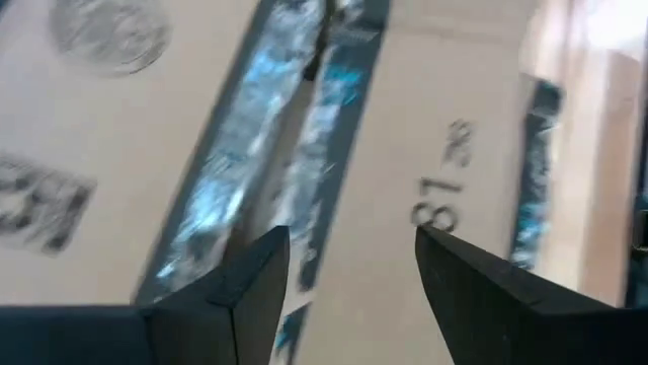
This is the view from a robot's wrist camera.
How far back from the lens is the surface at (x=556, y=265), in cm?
About 31.6 centimetres.
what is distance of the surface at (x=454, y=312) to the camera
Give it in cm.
About 8.2 centimetres.
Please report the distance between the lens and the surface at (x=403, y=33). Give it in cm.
It's about 20.3 centimetres away.
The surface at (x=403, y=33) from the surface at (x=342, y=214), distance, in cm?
It comes to 11.9 centimetres.
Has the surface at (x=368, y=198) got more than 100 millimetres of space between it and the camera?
Yes
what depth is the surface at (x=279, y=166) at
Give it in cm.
17.4 centimetres from the camera.
